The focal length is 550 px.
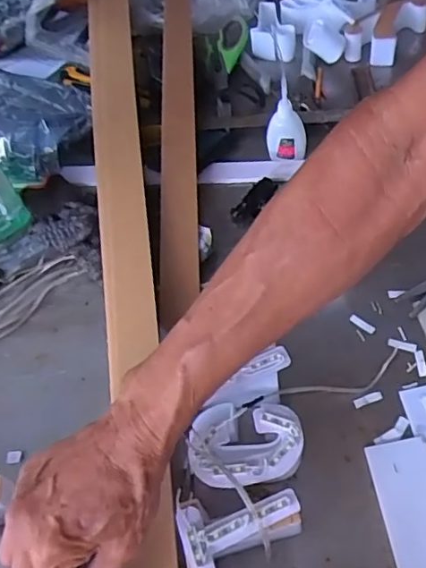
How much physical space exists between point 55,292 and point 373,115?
1.314ft

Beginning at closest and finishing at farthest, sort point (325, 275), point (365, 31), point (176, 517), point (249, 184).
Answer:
point (325, 275) → point (176, 517) → point (249, 184) → point (365, 31)

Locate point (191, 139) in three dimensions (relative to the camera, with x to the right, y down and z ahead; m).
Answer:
(-0.025, -0.178, 0.672)

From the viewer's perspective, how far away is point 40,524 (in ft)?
1.091

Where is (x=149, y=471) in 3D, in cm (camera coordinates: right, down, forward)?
(-3.7, 11.2, 34.7)

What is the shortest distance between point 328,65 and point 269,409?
19.83 inches

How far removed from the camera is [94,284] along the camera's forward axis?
0.592 meters

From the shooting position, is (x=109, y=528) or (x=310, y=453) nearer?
(x=109, y=528)

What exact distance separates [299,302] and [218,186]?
337mm

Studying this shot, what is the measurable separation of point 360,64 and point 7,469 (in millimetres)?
644

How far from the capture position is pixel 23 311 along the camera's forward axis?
58.1cm

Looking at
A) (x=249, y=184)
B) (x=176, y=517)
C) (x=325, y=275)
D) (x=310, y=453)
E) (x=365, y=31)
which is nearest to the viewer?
(x=325, y=275)

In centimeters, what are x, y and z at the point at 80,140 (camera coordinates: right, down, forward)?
(-16.3, -17.9, 69.4)

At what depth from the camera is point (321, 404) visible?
0.487 m

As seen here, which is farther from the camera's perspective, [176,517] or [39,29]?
[39,29]

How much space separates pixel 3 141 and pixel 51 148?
2.04 inches

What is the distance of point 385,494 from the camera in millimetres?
433

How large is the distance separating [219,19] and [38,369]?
0.559 metres

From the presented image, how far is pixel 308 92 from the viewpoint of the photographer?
713mm

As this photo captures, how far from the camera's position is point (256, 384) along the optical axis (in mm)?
462

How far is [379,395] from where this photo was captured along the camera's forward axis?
18.86 inches

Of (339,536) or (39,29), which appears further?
(39,29)

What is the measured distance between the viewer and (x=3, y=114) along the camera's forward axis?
0.753 meters
